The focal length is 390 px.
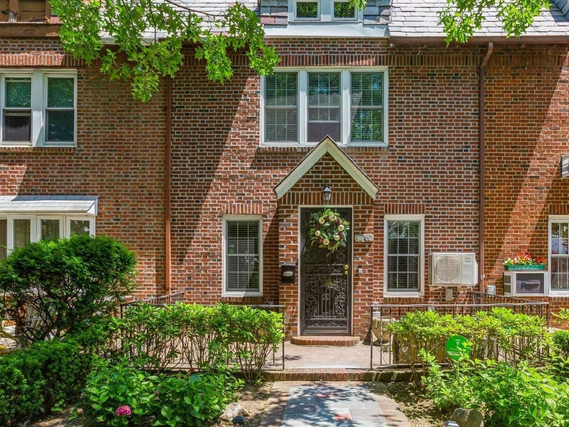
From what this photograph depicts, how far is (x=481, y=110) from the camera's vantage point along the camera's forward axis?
864cm

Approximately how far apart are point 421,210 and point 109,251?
255 inches

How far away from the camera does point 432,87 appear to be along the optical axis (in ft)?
28.6

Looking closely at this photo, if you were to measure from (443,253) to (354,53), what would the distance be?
197 inches

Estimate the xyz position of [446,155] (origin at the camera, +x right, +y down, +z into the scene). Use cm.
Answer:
(372, -133, 870)

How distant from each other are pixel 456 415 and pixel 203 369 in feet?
11.3

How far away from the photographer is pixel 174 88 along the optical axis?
910 cm

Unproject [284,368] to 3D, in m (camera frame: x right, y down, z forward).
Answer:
(0.02, 2.56, 6.41)

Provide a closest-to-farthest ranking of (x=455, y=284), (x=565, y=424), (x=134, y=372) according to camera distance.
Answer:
(x=565, y=424) → (x=134, y=372) → (x=455, y=284)

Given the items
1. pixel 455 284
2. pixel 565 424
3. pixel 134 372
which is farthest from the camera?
pixel 455 284

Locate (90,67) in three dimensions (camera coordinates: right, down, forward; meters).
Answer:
(-4.47, -3.39, 9.17)

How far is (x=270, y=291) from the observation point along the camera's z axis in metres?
8.81

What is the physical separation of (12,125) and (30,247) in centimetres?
452

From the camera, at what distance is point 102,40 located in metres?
8.73

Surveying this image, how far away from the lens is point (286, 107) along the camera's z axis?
907 cm

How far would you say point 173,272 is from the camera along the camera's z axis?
29.6 ft

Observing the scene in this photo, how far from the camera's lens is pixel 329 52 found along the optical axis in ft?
29.1

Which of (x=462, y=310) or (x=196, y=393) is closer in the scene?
(x=196, y=393)

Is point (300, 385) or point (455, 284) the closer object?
point (300, 385)

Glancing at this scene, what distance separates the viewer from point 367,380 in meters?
6.28

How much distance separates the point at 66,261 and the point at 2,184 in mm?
4393

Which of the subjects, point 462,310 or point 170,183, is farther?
point 170,183

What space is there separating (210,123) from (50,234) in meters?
4.56
